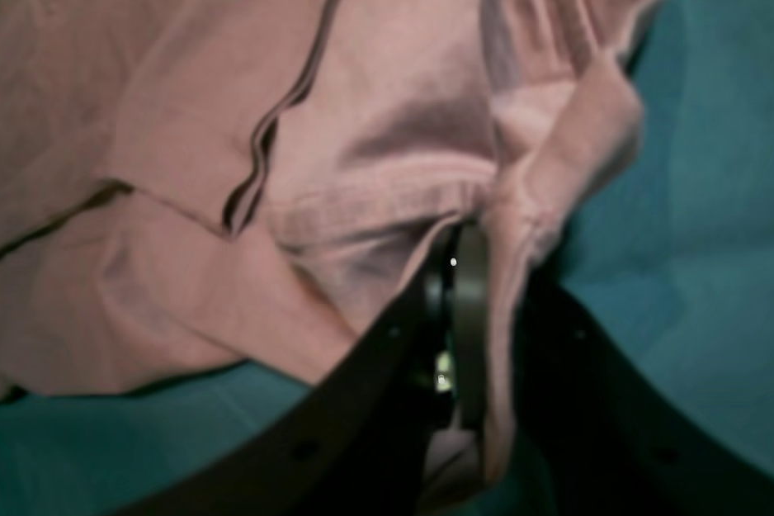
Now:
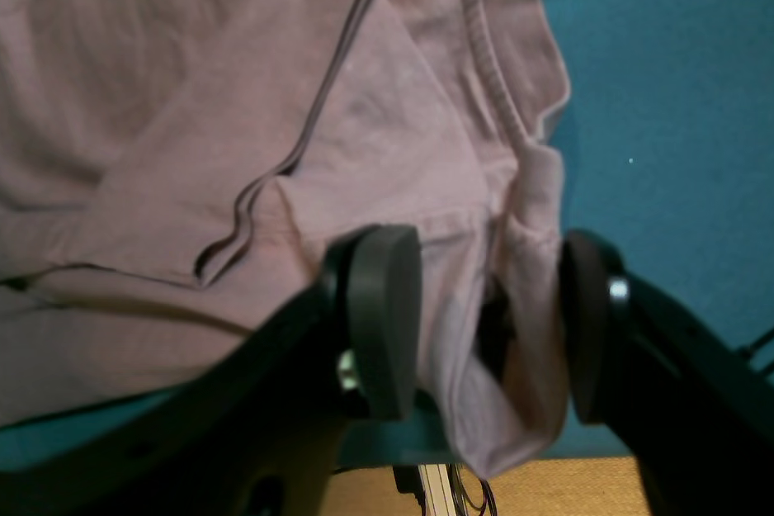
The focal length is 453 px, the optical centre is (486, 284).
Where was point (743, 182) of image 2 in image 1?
out of view
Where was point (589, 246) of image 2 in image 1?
on the gripper
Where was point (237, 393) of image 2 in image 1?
on the gripper
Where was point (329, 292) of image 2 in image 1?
on the gripper
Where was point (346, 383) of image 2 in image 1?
on the gripper
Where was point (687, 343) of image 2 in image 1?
on the gripper
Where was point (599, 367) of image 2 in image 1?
on the gripper
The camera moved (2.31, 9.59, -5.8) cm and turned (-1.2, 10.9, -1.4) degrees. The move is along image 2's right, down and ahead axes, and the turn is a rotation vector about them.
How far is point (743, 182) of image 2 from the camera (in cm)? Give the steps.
Match in image 1: out of view, so can't triangulate
Depth by eye ≈ 14.6 cm
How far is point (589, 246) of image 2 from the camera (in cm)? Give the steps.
Match in image 1: it moves with the camera, so can't triangulate
Depth by eye ≈ 9.3 cm
